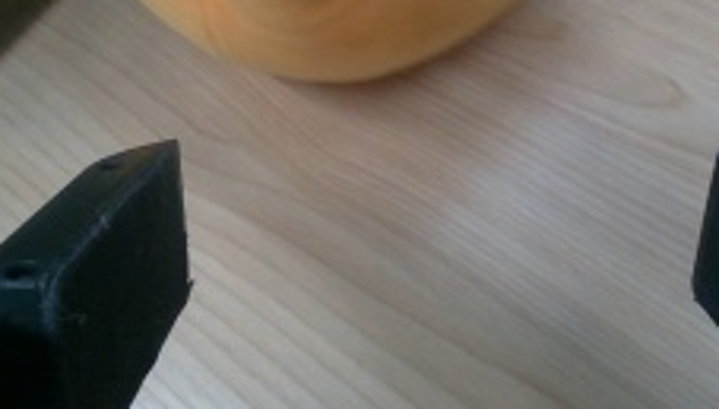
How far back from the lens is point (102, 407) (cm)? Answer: 7.7 cm
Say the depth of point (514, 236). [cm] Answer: 19.8 cm
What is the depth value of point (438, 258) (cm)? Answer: 20.0 cm
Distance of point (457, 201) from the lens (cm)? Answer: 20.5 cm
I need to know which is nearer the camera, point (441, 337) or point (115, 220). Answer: point (115, 220)
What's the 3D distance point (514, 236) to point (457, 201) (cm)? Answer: 2.0 cm
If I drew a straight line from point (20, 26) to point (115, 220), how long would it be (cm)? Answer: 22.0 cm
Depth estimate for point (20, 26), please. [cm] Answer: 26.0 cm
